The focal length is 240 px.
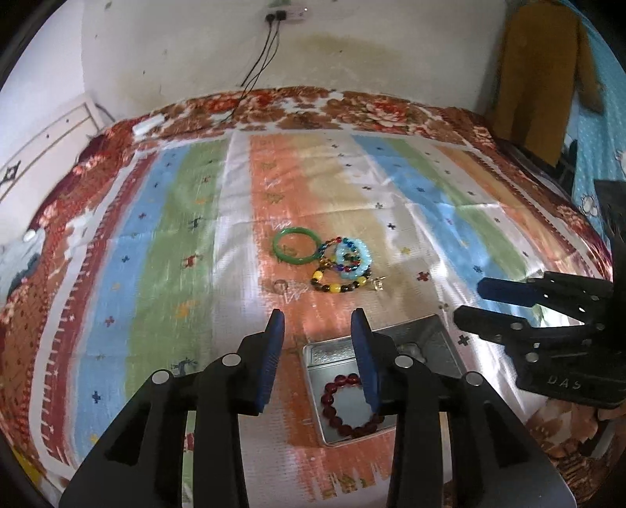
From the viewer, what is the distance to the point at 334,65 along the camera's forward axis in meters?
0.800

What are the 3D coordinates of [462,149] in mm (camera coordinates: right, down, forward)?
(630, -471, 825)

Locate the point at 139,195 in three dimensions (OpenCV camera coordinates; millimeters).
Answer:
(-408, -145, 427)

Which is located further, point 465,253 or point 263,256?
point 465,253

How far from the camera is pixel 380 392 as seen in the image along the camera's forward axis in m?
0.063

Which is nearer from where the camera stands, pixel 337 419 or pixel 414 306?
pixel 337 419

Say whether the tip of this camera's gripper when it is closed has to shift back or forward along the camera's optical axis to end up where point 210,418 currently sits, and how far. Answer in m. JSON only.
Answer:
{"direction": "back", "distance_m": 0.079}

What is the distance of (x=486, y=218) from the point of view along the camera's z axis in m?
0.472

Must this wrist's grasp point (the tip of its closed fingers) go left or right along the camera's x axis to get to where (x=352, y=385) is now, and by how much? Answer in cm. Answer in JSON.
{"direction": "right", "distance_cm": 3.8}

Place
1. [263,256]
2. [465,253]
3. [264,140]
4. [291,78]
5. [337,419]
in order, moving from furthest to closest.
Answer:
[291,78] > [264,140] > [465,253] > [263,256] > [337,419]

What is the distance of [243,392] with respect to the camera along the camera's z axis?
66 mm

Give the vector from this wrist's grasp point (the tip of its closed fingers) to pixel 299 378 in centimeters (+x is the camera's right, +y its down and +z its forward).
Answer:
(-1.8, 9.3, 10.2)

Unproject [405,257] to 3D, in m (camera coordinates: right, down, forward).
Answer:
(0.141, -0.001, 0.363)

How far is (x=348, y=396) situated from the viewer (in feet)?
0.718

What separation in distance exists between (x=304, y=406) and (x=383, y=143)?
2.447 feet

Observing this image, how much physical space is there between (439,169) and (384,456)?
720mm

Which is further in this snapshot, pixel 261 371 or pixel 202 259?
pixel 202 259

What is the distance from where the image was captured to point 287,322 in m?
0.278

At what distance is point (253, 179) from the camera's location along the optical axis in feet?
1.584

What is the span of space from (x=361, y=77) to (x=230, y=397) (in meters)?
1.198

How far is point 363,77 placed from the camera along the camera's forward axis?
0.858 meters

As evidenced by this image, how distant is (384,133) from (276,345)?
2.863 feet

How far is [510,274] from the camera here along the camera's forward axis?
0.356m

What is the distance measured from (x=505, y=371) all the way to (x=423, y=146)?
2.516ft

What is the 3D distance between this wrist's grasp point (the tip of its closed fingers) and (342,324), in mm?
160

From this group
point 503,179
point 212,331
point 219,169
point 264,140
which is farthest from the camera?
point 503,179

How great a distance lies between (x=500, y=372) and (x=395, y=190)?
1.358 feet
